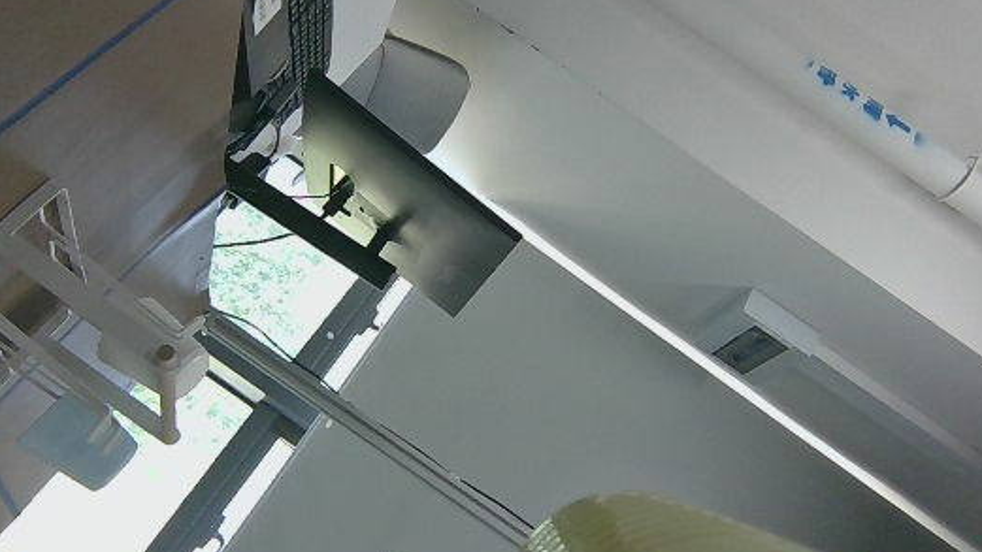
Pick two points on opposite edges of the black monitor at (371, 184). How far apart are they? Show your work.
Actual size ≈ 31.6 cm
Edge pixels: (302, 128), (486, 278)
Size in pixels = √((486 − 302)² + (278 − 128)²) = 237 px
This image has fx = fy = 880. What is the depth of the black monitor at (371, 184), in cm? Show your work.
Depth = focal length × actual size / size in pixels = 880 × 31.6 / 237 = 117.3 cm
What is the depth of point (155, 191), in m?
0.921
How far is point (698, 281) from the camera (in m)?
2.693
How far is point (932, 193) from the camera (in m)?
2.431
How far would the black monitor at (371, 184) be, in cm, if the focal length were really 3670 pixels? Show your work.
Depth = focal length × actual size / size in pixels = 3670 × 31.6 / 237 = 489.3 cm
